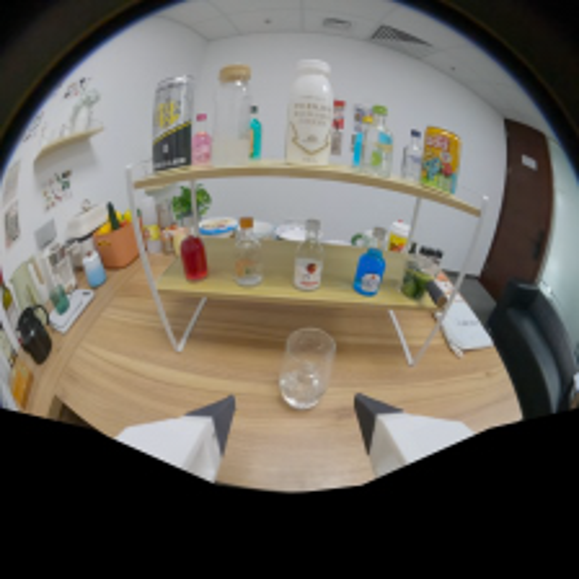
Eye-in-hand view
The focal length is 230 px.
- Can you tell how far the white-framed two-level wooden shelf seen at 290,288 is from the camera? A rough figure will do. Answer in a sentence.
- The distance from the camera to the white-framed two-level wooden shelf seen at 290,288 comes out to 327 millimeters.
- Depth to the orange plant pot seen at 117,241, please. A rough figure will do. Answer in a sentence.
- In camera coordinates, the orange plant pot seen at 117,241 has a depth of 586 millimeters.
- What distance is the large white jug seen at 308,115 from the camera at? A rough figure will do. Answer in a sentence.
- Looking through the camera, the large white jug seen at 308,115 is about 184 millimeters away.
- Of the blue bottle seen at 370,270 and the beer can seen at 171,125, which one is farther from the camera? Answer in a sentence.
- Looking at the beer can seen at 171,125 and the blue bottle seen at 370,270, the one further back is the blue bottle.
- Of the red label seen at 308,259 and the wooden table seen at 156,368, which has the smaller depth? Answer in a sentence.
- Between the red label seen at 308,259 and the wooden table seen at 156,368, the lens is nearest to the red label.
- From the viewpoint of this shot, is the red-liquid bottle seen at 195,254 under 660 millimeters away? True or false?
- true
